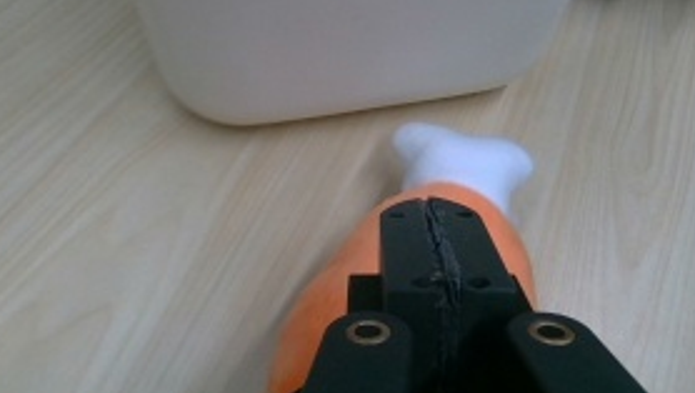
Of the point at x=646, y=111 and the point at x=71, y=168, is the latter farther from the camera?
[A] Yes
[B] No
[B]

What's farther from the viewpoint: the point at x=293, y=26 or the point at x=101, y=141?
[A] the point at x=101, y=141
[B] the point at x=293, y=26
[A]

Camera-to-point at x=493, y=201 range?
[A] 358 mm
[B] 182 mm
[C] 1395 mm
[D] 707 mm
[B]

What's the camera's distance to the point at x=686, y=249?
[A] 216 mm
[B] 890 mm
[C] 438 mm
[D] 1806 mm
[A]

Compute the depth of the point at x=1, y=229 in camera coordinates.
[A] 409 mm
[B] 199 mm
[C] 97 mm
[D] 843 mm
[B]

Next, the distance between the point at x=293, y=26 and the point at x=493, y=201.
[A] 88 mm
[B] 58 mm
[A]

